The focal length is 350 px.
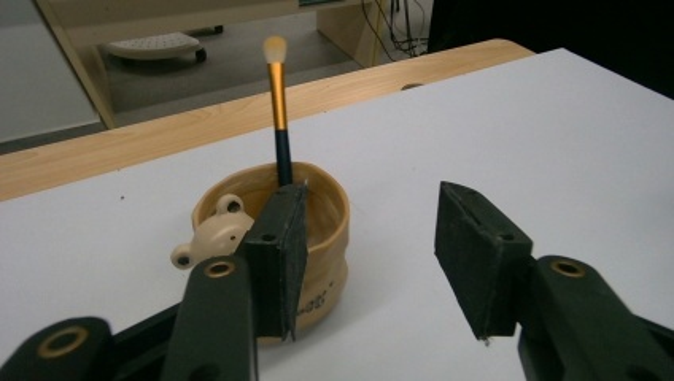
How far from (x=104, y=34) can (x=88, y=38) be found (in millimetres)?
48

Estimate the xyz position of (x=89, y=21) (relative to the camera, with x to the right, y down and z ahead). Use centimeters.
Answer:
(-74.9, -51.3, 103.5)

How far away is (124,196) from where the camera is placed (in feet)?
0.901

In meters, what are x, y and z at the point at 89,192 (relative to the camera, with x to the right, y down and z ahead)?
(-0.199, 0.002, 0.276)

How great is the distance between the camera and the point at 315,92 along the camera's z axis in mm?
428

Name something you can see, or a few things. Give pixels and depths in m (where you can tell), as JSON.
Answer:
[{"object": "brush", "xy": [278, 119]}, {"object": "tan cup", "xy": [318, 230], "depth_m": 0.212}]

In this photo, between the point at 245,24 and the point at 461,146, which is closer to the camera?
the point at 461,146

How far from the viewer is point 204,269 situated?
69mm

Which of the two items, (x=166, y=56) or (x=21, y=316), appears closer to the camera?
(x=21, y=316)

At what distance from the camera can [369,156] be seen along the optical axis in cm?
32.0

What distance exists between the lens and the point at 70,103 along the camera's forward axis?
3.695 feet

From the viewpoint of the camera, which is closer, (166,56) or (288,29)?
(166,56)

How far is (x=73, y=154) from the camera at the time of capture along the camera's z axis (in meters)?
0.334

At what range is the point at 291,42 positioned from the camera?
6.023 ft

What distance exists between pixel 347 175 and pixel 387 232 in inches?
2.64

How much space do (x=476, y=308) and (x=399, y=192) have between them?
0.695ft

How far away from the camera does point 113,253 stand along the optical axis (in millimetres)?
239

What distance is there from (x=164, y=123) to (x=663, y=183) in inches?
19.39
